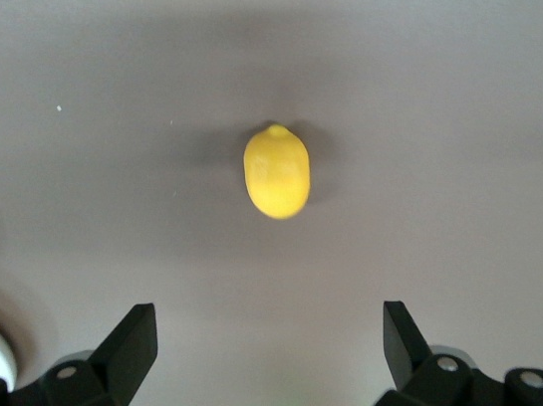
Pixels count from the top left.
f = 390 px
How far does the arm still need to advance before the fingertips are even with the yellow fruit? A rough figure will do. Approximately 183 mm.
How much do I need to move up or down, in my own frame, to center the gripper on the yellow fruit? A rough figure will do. Estimate: 49 mm up.
